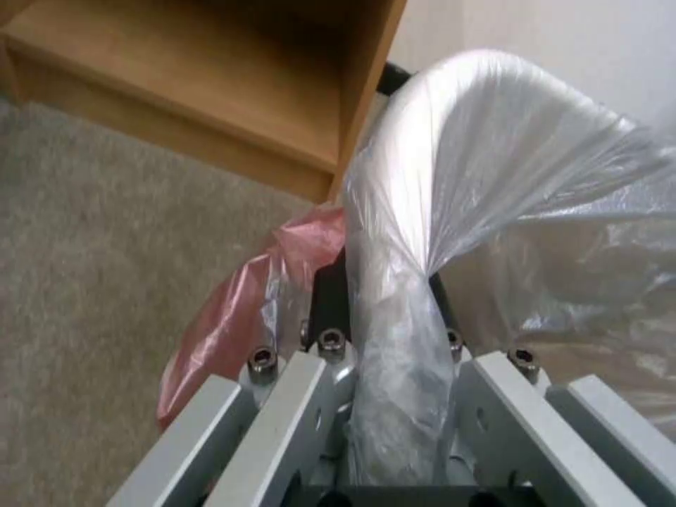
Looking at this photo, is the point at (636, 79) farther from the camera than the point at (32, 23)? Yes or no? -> Yes.
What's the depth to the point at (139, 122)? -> Close to 406 mm.
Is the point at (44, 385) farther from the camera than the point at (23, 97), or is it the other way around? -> I'd go with the point at (23, 97).
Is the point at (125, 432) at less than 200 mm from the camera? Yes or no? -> No.
